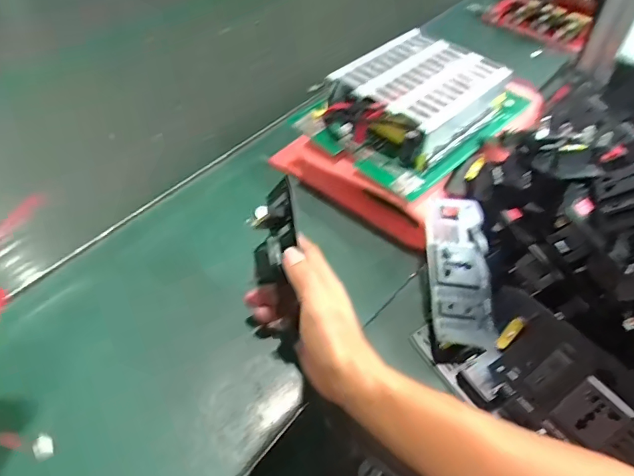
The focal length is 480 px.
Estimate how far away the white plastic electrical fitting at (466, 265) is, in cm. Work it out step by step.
Edges: (450, 198), (467, 346)
Actual span ~ 13.4 cm
Apparent span = sqrt((467 - 450)**2 + (346 - 198)**2) = 149 px
Distance = focal length * actual span / apparent span = 480 * 13.4 / 149 = 43.2 cm
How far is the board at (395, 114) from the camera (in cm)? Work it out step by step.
Edges: (357, 170), (491, 59)
Actual span ~ 20.1 cm
Apparent span = sqrt((491 - 357)**2 + (170 - 59)**2) = 174 px
Distance = focal length * actual span / apparent span = 480 * 20.1 / 174 = 55.4 cm
